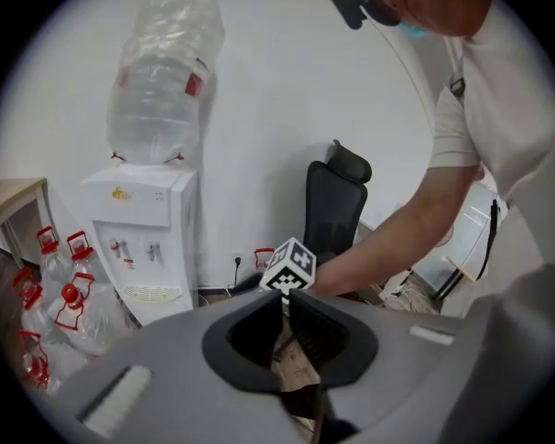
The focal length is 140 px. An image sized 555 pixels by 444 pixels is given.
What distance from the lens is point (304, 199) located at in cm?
76.8

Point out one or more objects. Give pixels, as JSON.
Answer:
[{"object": "large bottle", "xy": [163, 83]}]

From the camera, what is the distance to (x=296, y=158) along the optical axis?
63.8 centimetres

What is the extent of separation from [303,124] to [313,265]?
2.060 ft

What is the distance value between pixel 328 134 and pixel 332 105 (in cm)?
15.5

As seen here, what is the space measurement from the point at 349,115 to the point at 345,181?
1.265ft

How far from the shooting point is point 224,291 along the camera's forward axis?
89.8cm

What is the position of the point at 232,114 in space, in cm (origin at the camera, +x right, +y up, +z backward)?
(-18.0, 42.0, -45.2)

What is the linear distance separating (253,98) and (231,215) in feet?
1.730

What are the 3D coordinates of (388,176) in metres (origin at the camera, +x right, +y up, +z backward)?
(0.958, 0.402, -0.965)

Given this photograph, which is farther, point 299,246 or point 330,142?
point 330,142

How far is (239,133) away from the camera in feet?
1.634

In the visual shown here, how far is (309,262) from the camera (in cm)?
23.7

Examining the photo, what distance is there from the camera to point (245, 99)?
437mm

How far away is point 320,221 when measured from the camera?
688 mm

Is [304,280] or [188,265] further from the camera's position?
[188,265]

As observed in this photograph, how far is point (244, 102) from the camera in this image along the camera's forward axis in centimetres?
44.1

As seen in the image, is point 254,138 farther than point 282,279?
Yes
